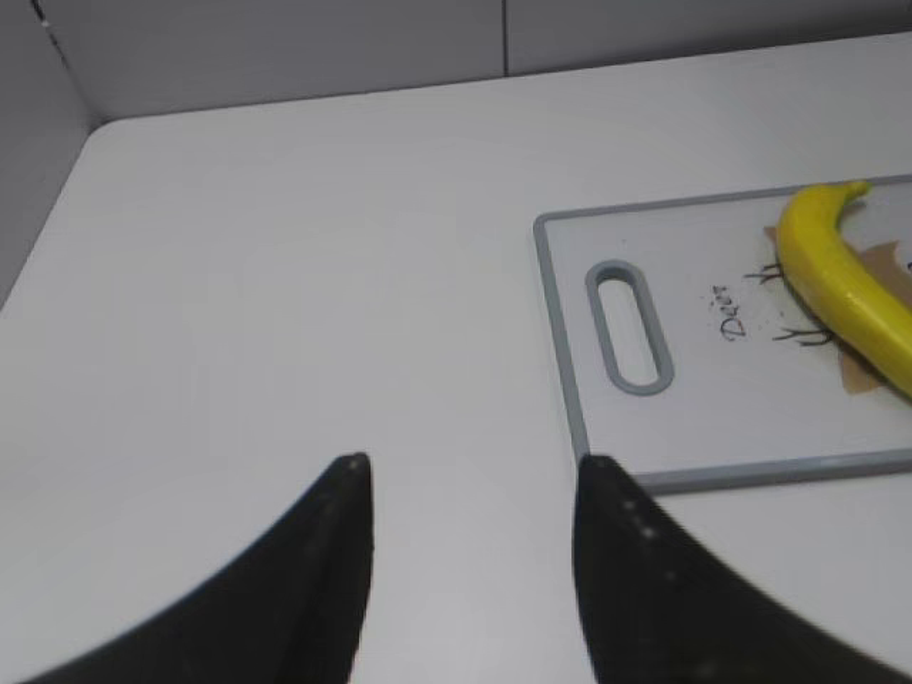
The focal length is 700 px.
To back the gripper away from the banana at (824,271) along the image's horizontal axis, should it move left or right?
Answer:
Left
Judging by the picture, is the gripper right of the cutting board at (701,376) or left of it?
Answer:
Left
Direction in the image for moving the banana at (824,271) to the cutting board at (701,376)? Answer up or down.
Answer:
Down
